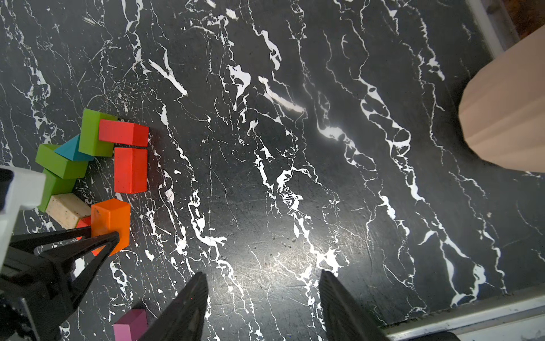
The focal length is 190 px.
camera-to-point at (229,323) distance - 276 millimeters
the point at (323,127) observed depth - 240 millimeters
point-to-point distance the point at (323,127)–the point at (43,64) - 473 millimeters
depth to the point at (182,128) - 278 millimeters
the point at (318,70) distance from lens - 238 millimeters
viewer distance to the point at (192,77) - 271 millimeters
the point at (130,186) z-depth - 265 millimeters
